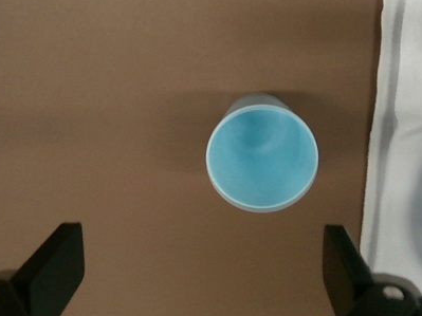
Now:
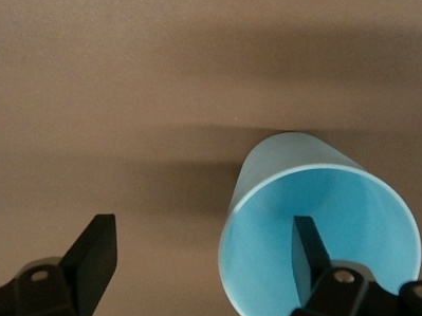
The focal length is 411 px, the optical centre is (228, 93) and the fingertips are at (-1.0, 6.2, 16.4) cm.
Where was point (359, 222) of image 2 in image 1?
[296, 147]
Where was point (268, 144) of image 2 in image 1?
[239, 99]
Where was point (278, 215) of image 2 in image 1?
[245, 142]
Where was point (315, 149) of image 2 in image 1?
[265, 100]
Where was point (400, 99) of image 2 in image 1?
[328, 68]
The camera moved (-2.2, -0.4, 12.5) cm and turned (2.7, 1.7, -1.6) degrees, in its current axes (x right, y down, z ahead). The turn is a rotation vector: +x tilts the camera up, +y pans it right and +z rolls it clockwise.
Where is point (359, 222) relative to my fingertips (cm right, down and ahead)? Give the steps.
Match in image 1: (296, 147)
Lens distortion: small
Without the rotation = (296, 147) rotated by (-2.7, -1.7, 1.6) degrees = (282, 168)
Shift in x = 282 - 359 = -77 px
Pixels from centre = 282 - 228 = 54 px
Depth = (focal length * move right - pixels from centre * move ahead) / shift = (411 * (-2.2) - 54 * 12.5) / (-77) = (-904.2 - 675) / (-77) = -1579.2 / (-77) = 20.5 cm
Right of the camera = (x - centre x) * depth / focal length = (359 - 228) * 20.5 / 411 = 6.5 cm
Down from the camera = (y - centre y) * depth / focal length = (222 - 93) * 20.5 / 411 = 6.4 cm
From the fingertips = (right, down, depth) - fingertips = (6.5, 6.4, 20.5) - (-1.0, 6.2, 16.4) = (7.5, 0.2, 4.1) cm
Between the fingers? no
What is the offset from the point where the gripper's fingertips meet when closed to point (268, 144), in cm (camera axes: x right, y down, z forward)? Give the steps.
Match in image 1: (239, 99)
Lens distortion: small
Without the rotation = (239, 99) rotated by (-2.7, -1.7, 1.6) degrees = (226, 119)
Shift in x = 226 - 268 = -42 px
Pixels from centre = 226 - 228 = -2 px
Depth = (focal length * move right - pixels from centre * move ahead) / shift = (411 * (-2.2) - (-2) * 12.5) / (-42) = (-904.2 - (-25)) / (-42) = -879.2 / (-42) = 20.9 cm
Right of the camera = (x - centre x) * depth / focal length = (268 - 228) * 20.9 / 411 = 2.0 cm
Down from the camera = (y - centre y) * depth / focal length = (144 - 93) * 20.9 / 411 = 2.6 cm
From the fingertips = (right, down, depth) - fingertips = (2.0, 2.6, 20.9) - (-1.0, 6.2, 16.4) = (3.0, -3.6, 4.5) cm
Between the fingers? no
